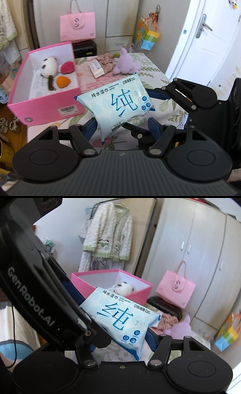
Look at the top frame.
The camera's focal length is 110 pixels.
Question: Teleop here, how wide is the small tissue pack at [96, 69] so I can set the jaws?
Answer: My estimate is 4.4 cm.

Question: For my depth test, please say which of the pink box at [45, 108] and the flowered cloth at [105, 63] is the farther object.
Answer: The flowered cloth, it's more distant.

Question: The white door at [210, 45] — depth?
Answer: Somewhere near 75.0 cm.

